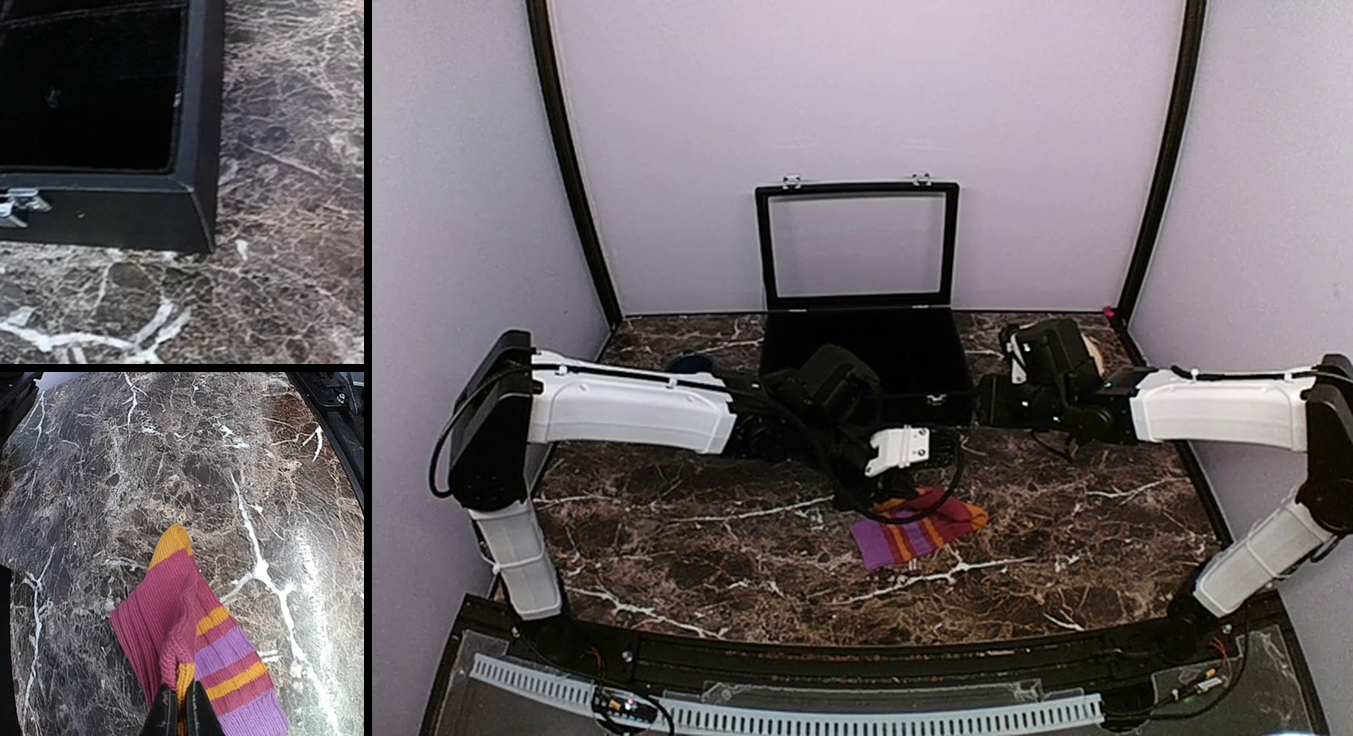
> Say the depth of the surface at (105, 247).
24.7 cm
> What distance separates the surface at (229, 183) from the surface at (105, 247)?
6.9 cm
> Give the depth of the surface at (239, 166) relative to the camera.
26.5 cm
> What is the depth value of the surface at (291, 42)?
30.4 cm
> If you measured straight from the surface at (20, 332) to the surface at (241, 197) with a ruler, what would you get?
12.9 cm
> Is the camera more than 10 cm away from the surface at (302, 86)?
yes
> The surface at (229, 183) is how far from the camera?
26.1 cm
> How far is the surface at (241, 197) from me, looking through this camera?
25.7 cm
